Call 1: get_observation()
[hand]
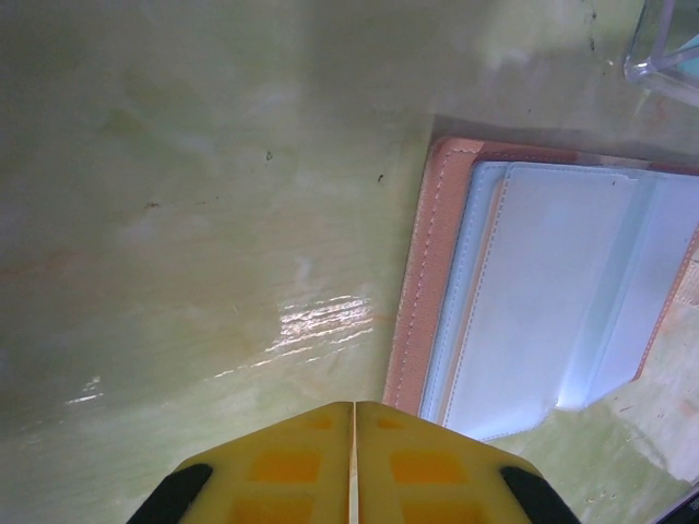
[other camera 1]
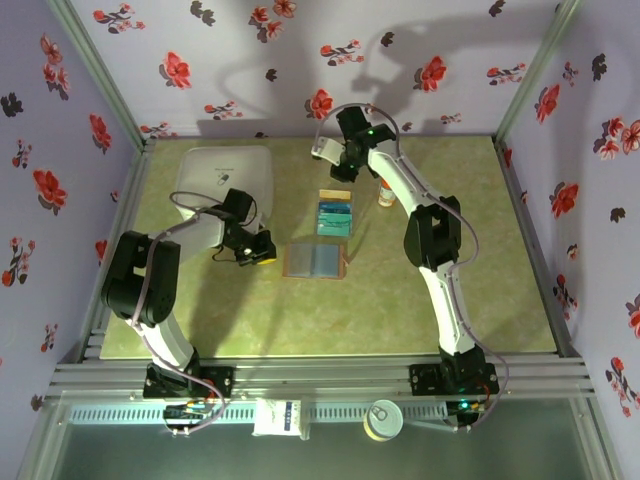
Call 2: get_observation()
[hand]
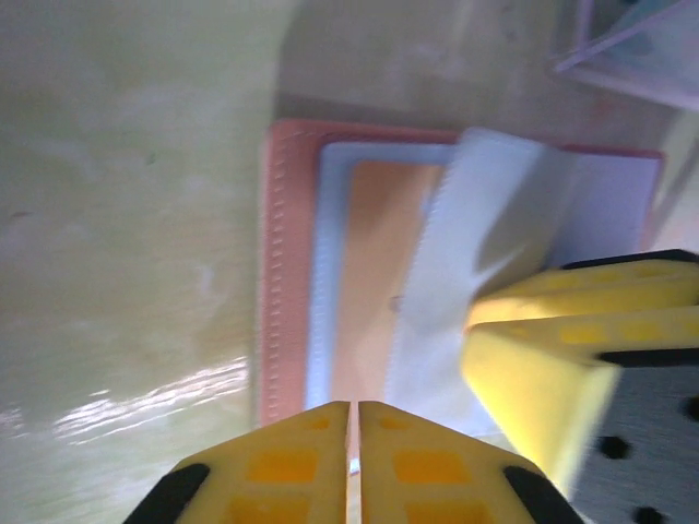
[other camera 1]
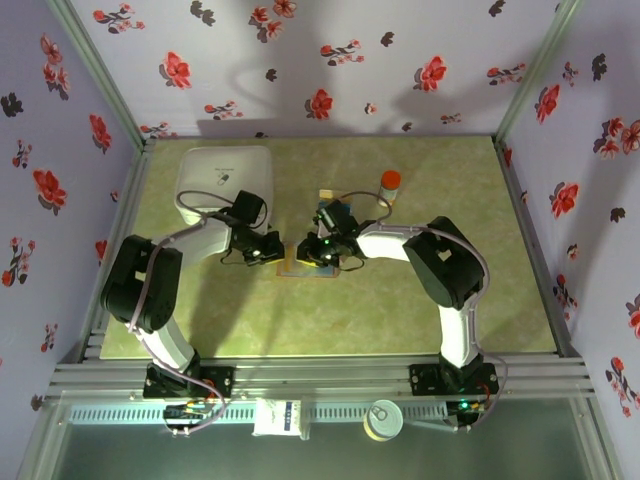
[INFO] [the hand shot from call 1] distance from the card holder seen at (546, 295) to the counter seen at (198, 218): 10.5 centimeters
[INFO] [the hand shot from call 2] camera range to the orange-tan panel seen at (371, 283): 12.0 centimeters
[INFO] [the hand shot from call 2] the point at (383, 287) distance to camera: 12.1 centimeters
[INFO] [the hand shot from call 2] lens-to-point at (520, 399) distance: 10.2 centimeters
